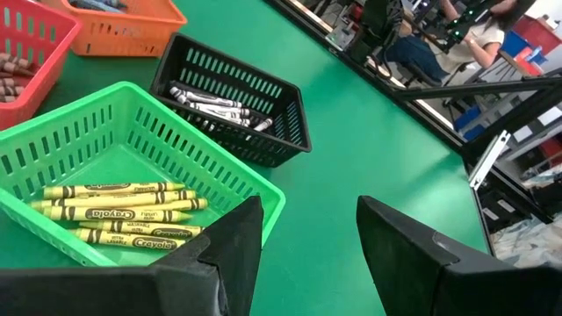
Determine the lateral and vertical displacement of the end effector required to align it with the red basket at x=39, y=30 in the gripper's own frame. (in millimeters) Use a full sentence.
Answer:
To face the red basket at x=39, y=30 head-on, the hand should translate 202 mm left and 76 mm up.
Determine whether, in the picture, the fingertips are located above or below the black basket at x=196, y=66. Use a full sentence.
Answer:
In the picture, the fingertips are below the black basket at x=196, y=66.
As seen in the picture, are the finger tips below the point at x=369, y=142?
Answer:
Yes.
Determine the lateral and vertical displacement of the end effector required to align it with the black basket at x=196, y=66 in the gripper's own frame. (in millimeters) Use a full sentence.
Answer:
To face the black basket at x=196, y=66 head-on, the hand should translate 108 mm left and 46 mm up.
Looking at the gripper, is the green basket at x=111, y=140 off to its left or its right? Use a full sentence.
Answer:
The green basket at x=111, y=140 lies to the gripper's left.
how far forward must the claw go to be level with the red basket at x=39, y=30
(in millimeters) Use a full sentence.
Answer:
Projected onto the approach axis, the distance from the fingertips to the red basket at x=39, y=30 comes to 146 mm.
